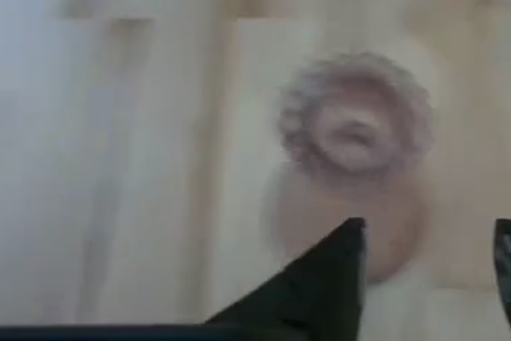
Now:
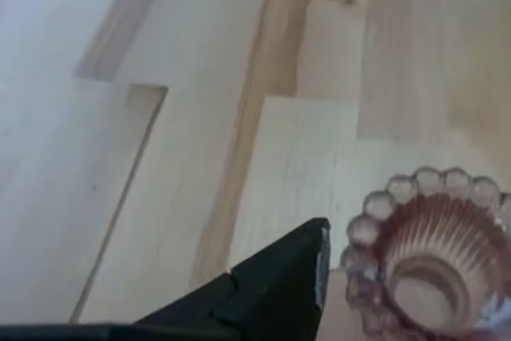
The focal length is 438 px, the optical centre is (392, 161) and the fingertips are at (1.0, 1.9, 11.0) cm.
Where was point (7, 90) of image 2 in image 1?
[4, 33]
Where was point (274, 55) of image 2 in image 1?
out of view
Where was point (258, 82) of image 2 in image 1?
[228, 5]
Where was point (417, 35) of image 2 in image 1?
out of view
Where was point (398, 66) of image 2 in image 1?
out of view
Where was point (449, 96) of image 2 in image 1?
[397, 4]
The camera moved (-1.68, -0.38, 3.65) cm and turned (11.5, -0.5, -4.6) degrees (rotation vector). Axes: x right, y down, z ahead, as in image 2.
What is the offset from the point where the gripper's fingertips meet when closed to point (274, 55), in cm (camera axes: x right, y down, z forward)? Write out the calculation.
In image 1: out of view, so can't triangulate
Depth by eye ≈ 21.8 cm
Right of the camera = (x − centre x) × depth / focal length = (274 − 392) × 21.8 / 438 = -5.9 cm
Down from the camera = (y − centre y) × depth / focal length = (55 − 161) × 21.8 / 438 = -5.3 cm
Offset = (right, down, depth) − fingertips = (-5.9, -5.3, 21.8) − (1.0, 1.9, 11.0) = (-6.9, -7.2, 10.8) cm
Between the fingers? no
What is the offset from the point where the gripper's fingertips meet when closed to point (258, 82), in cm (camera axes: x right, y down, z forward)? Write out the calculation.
In image 1: (228, 5)
Lens distortion: small
Corrected for the turn = (228, 5) rotated by (-11.5, 0.5, 4.6) degrees = (249, 87)
Shift in x = 249 − 258 = -9 px, too small to triangulate
Depth by eye ≈ 20.7 cm
Right of the camera = (x − centre x) × depth / focal length = (258 − 392) × 20.7 / 438 = -6.3 cm
Down from the camera = (y − centre y) × depth / focal length = (82 − 161) × 20.7 / 438 = -3.7 cm
Offset = (right, down, depth) − fingertips = (-6.3, -3.7, 20.7) − (1.0, 1.9, 11.0) = (-7.3, -5.6, 9.7) cm
Between the fingers? no
